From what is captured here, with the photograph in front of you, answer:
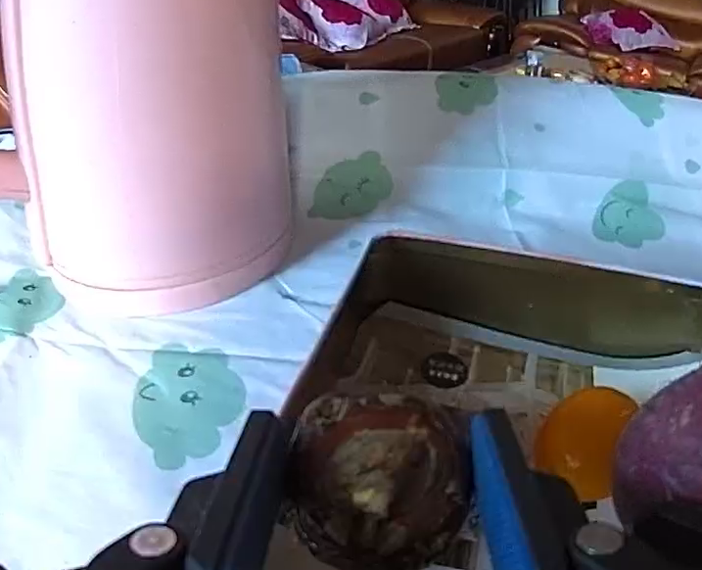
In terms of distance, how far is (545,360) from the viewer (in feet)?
0.781

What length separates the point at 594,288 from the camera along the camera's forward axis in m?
0.222

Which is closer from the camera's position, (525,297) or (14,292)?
(525,297)

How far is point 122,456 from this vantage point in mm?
195

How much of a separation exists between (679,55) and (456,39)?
1.371 meters

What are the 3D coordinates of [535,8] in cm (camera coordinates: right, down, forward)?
(131.4, -199.7, 385.0)

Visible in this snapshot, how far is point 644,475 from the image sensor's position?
107 mm

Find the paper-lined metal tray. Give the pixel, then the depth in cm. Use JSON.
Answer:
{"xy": [541, 274], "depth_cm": 22.7}

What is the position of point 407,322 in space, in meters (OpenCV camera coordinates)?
(0.024, 0.016, 0.249)

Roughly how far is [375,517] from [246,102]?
7.90 inches

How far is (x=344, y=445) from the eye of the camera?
0.371 feet

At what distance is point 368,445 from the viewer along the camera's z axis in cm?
11.2

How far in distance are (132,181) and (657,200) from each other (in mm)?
320

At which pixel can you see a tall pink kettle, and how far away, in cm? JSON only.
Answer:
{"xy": [150, 47], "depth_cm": 21.5}

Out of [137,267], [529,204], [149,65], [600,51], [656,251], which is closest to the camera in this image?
[149,65]

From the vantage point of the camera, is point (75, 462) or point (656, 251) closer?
point (75, 462)

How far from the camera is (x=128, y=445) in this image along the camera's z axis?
0.657 feet

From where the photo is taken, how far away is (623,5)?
3226 mm

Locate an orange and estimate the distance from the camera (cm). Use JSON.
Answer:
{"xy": [583, 439], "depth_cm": 16.8}

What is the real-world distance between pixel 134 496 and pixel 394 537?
0.114 metres
